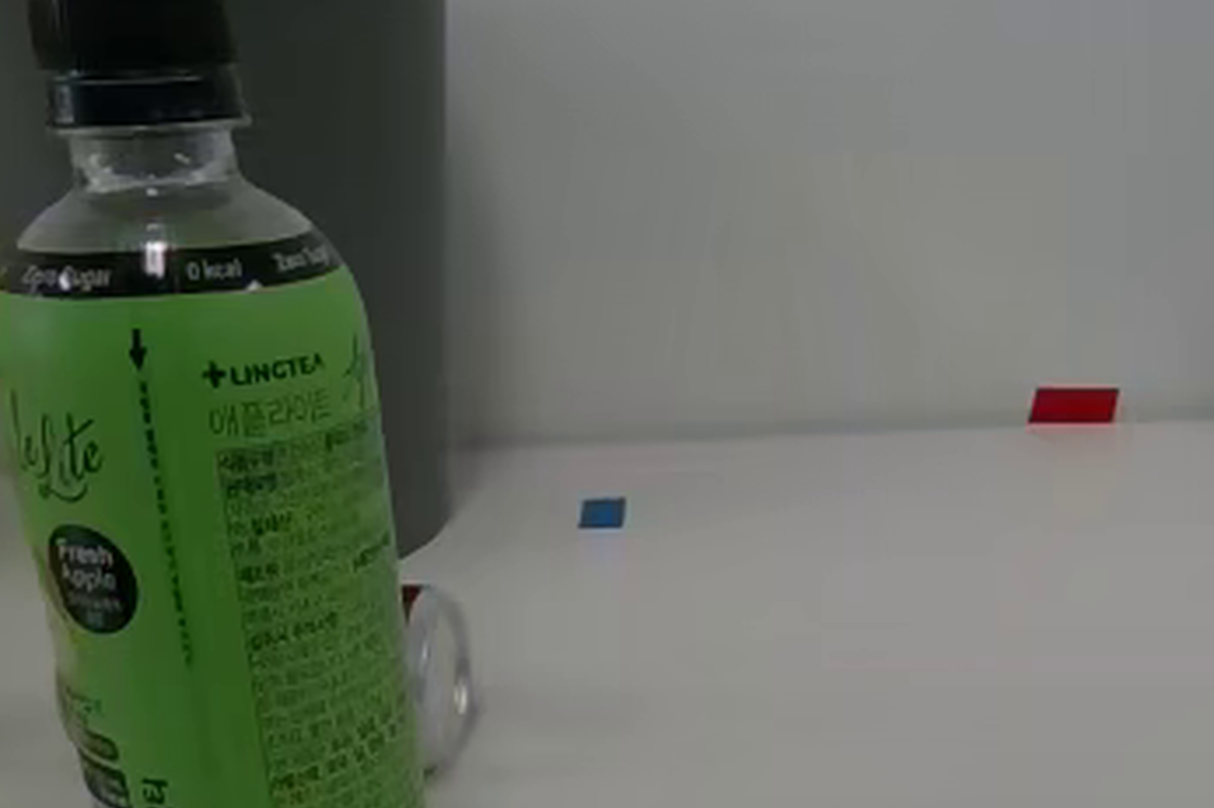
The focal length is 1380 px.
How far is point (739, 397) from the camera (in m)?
0.69
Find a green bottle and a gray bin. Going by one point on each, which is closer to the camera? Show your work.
Green bottle: at (215, 638), depth ≈ 23.1 cm
Gray bin: at (334, 180), depth ≈ 47.0 cm
Depths: 23.1 < 47.0
Closer: green bottle
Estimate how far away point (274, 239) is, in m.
0.22
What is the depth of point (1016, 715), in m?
0.42
